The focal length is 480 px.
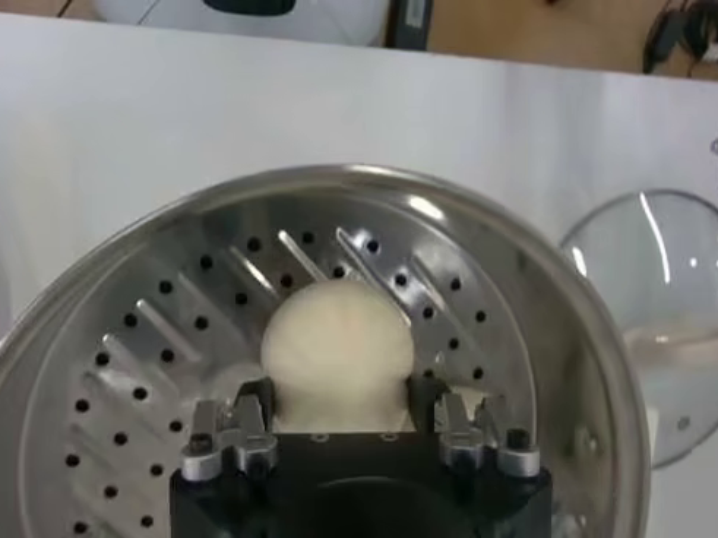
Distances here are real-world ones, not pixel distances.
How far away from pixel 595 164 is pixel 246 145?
0.337m

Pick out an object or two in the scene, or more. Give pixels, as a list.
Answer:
- baozi [337, 351]

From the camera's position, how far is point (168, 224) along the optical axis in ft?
0.530

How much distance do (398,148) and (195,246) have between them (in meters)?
0.243

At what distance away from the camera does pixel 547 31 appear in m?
1.273

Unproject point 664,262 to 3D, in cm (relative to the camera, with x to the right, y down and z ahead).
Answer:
(30.9, -0.6, 51.2)

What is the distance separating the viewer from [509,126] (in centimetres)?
45.6

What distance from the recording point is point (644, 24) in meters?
1.361

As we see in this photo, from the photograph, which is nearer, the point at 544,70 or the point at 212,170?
the point at 212,170

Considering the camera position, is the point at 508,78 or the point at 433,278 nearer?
the point at 433,278

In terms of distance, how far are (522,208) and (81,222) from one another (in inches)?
14.98

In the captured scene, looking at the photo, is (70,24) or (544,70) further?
(544,70)

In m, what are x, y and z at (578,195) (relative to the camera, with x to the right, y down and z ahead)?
(0.211, -0.071, 0.483)

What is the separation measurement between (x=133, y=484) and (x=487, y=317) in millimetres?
210

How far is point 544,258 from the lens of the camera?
209mm

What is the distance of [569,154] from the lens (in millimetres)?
478

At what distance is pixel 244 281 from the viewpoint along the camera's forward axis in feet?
0.781

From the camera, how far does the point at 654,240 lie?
1.664 ft
